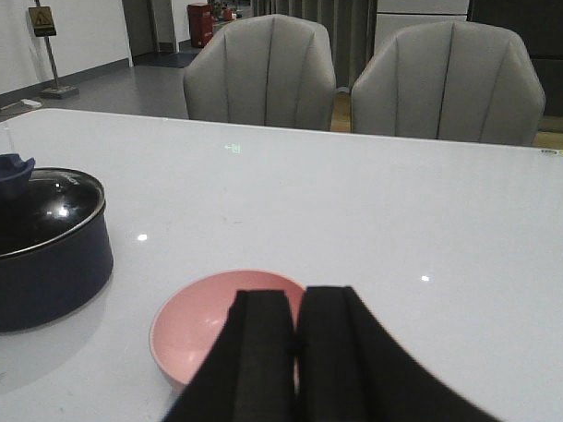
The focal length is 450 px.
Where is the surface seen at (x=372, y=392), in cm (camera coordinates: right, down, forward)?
(1.5, 3.1, 7.8)

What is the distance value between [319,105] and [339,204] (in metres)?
0.69

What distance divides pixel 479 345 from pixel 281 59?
1.13 metres

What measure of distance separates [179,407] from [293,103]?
4.420 feet

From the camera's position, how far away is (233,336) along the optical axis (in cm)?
9.4

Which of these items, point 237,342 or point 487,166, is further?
point 487,166

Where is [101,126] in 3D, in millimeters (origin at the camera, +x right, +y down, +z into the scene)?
(-393, -185, 993)

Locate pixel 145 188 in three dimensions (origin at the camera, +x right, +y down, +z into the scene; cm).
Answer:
(-21.4, -3.5, 71.7)

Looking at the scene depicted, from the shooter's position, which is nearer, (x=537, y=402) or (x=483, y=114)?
(x=537, y=402)

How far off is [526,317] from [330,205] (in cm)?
28.9

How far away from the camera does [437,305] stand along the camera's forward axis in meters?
0.47

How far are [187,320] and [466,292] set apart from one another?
29.0cm

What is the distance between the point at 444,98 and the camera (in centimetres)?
124.6

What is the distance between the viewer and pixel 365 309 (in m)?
0.10

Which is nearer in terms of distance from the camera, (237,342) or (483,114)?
(237,342)

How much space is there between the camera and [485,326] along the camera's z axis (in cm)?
44.0

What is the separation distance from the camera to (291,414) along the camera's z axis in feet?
0.25

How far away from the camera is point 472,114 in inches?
47.60

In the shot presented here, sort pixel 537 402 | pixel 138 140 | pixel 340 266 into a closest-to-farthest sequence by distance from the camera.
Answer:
1. pixel 537 402
2. pixel 340 266
3. pixel 138 140

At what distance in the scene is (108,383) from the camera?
38.9 centimetres

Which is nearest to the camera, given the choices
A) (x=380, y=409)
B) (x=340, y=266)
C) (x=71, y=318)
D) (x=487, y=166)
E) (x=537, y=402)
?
(x=380, y=409)

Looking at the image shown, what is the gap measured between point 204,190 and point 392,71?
758mm

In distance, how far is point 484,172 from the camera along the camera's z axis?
750 millimetres
